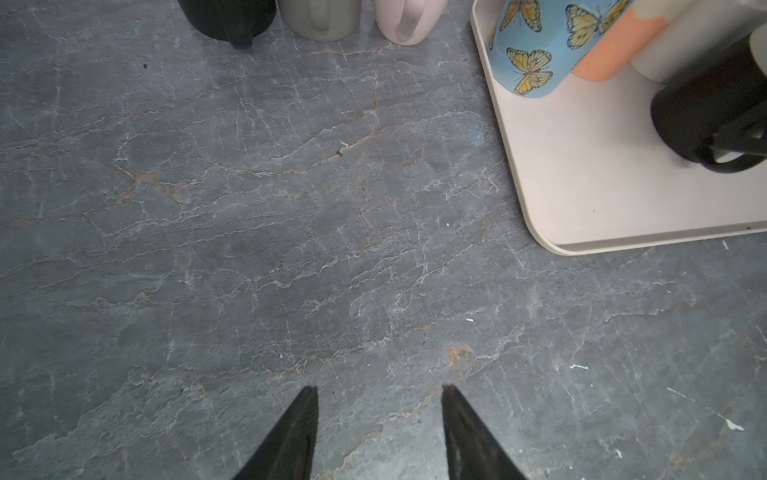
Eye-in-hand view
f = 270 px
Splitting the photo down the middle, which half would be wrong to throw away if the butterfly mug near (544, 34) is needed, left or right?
Right

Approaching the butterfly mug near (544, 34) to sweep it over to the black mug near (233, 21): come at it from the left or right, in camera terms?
Right

